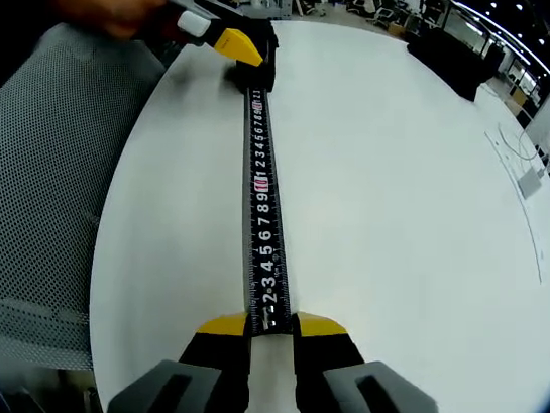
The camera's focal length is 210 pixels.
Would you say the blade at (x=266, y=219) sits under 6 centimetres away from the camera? No.
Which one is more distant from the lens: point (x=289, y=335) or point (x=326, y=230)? Point (x=326, y=230), I'd say.
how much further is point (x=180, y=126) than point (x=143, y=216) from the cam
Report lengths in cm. 4.9 centimetres.
